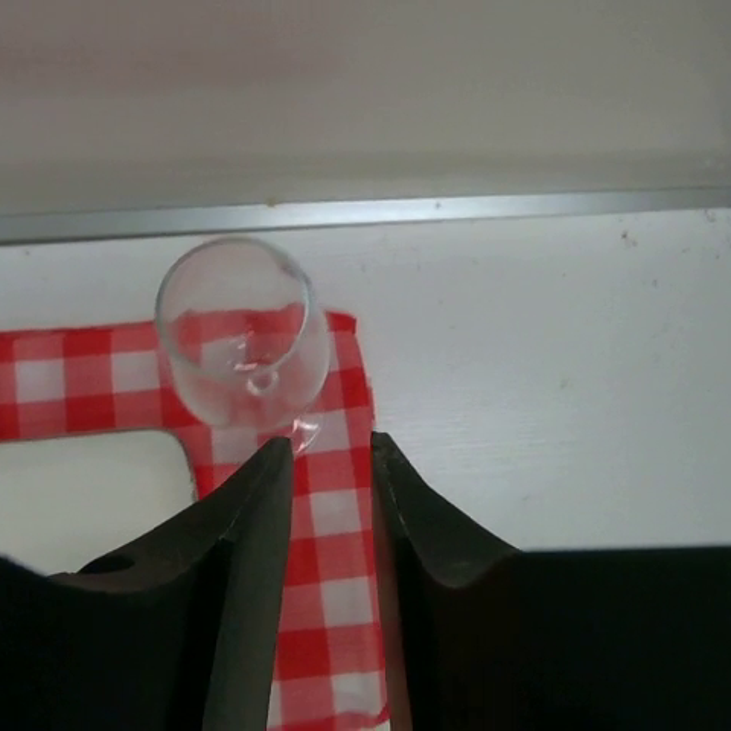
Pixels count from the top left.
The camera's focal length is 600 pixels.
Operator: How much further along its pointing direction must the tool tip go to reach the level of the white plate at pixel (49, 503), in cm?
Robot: 10
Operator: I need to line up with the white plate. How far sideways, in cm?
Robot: left 19
